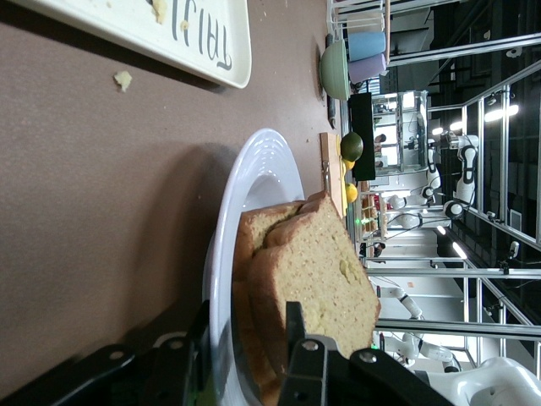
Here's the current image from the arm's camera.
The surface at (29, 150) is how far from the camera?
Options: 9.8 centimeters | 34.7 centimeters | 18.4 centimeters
9.8 centimeters
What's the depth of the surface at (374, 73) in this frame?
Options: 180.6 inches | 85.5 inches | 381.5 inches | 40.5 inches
40.5 inches
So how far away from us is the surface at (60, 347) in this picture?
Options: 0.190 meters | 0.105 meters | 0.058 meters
0.105 meters
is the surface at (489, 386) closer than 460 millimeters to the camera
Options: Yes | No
No
